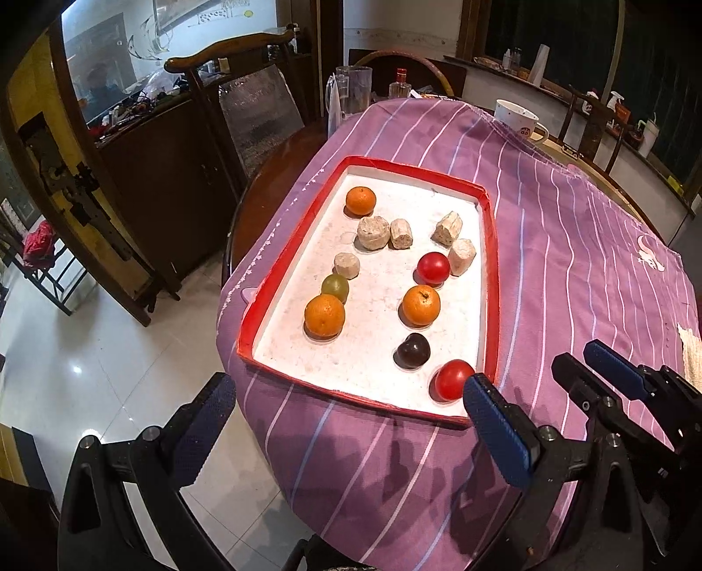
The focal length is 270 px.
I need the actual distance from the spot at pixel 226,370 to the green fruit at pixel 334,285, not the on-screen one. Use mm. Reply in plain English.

About 154 mm, straight-line.

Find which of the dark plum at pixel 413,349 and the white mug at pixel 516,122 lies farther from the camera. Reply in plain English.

Probably the white mug.

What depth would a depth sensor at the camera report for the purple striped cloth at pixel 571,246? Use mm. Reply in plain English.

Around 293 mm.

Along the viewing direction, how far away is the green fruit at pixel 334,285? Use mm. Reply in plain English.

The camera is 237 mm from the green fruit at pixel 334,285.

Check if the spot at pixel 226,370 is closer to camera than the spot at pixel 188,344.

yes

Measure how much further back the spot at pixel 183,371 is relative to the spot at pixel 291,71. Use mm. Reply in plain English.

The spot at pixel 183,371 is farther by 336 mm.

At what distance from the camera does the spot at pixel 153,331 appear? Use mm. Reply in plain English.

Estimated at 1054 mm.

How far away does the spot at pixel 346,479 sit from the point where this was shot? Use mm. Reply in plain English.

Maybe 174 mm.

